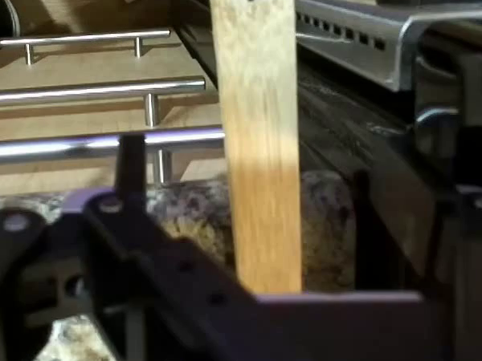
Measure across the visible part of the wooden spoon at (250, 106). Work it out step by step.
Physical span ≈ 2.4 cm
Edge pixels: (221, 108), (297, 103)
Span in the image = sqrt((297 - 221)^2 + (108 - 103)^2) = 76 px
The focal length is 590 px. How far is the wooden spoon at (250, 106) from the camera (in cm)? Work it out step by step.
Distance = focal length * physical span / span in the image = 590 * 2.4 / 76 = 18.6 cm
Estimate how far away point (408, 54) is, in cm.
17.5
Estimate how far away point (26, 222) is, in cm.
11.4
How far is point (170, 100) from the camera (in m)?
0.427
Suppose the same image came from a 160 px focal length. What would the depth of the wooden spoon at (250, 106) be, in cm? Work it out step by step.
Distance = focal length * physical span / span in the image = 160 * 2.4 / 76 = 5.1 cm
